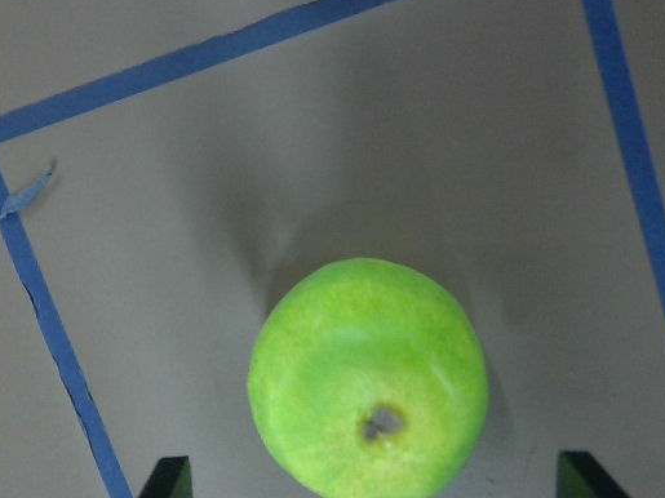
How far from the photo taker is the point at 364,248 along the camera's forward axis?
0.227 meters

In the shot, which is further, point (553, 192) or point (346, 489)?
point (553, 192)

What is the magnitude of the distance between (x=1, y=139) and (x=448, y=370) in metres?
0.186

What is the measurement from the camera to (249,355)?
23.7 centimetres

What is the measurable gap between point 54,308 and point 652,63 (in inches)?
9.52

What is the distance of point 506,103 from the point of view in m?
0.215

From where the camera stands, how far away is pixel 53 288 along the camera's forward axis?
237mm

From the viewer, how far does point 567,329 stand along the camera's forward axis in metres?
0.227

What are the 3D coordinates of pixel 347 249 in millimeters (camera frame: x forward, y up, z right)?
(227, 0, 6)

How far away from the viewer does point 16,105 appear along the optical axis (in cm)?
22.5

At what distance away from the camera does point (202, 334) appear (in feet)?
0.779

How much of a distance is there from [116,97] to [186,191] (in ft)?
0.141

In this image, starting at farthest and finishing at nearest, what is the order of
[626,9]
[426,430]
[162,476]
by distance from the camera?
[626,9]
[426,430]
[162,476]

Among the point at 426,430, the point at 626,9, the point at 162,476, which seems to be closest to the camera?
the point at 162,476

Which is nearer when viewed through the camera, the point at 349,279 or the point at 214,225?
the point at 349,279

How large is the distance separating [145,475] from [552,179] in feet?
0.659

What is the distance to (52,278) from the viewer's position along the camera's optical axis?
0.776ft

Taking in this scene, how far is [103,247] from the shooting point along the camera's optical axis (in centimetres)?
23.3

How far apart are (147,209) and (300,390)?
97mm

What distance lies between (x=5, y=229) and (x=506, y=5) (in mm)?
206

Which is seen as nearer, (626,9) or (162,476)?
(162,476)

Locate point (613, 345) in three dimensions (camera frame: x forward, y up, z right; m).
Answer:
(0.227, -0.036, 0.106)

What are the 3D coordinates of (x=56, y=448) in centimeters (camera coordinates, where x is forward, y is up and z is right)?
(25.0, -8.4, -11.7)
